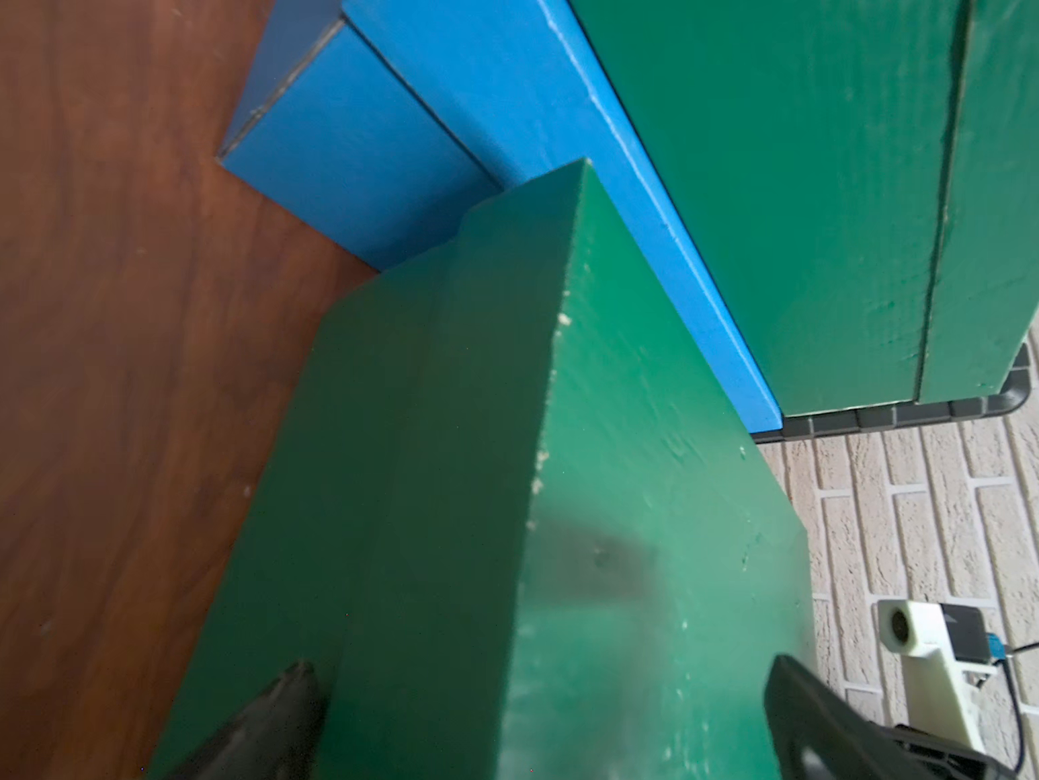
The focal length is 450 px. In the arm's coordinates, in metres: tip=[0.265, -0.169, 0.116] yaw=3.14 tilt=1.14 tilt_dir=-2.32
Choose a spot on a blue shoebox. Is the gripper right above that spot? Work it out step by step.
Blue shoebox: at (401, 126)
Going straight down, the gripper lands at: (549, 668)
Gap right in the picture ≈ -0.025 m
Gap up in the picture ≈ 0.130 m
Picture right, in the arm's axes = (cos(yaw), sin(yaw)) = (cos(3.14), sin(3.14)) = (-1.000, 0.002)
Picture up, in the arm's axes = (-sin(yaw), cos(yaw)) = (-0.002, -1.000)
Move = gap right × picture right + gap up × picture up = -0.025 × (-1.000, 0.002) + 0.130 × (-0.002, -1.000) = (0.025, -0.130) m
Goal = tip + move = (0.265, -0.169) + (0.025, -0.130) = (0.290, -0.299) m
Length of the move = √(0.025² + (-0.130)²) = 0.132 m
Lined up (within 0.02 m)? 0.132 ≥ 0.02, so no
